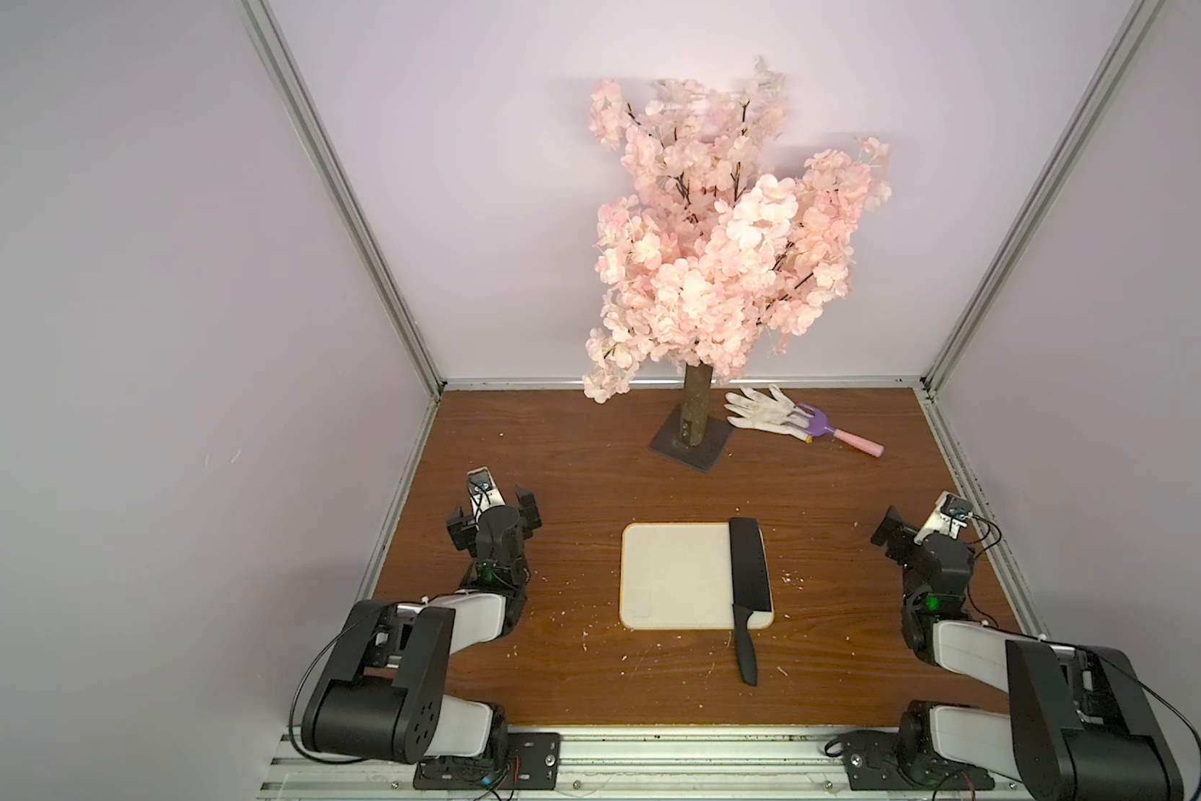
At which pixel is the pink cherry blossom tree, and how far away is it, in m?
(708, 255), 0.617 m
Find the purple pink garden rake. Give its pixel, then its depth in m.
(819, 425), 1.136 m
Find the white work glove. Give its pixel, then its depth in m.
(747, 407), 1.187 m
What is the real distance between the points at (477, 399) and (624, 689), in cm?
74.9
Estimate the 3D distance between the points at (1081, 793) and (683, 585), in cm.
57.5
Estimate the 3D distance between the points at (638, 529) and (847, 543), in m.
0.389
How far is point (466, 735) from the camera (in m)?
0.606
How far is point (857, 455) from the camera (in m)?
1.113
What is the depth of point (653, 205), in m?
0.787
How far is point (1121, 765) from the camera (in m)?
0.411
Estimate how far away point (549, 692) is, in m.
0.818
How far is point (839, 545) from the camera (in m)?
0.969
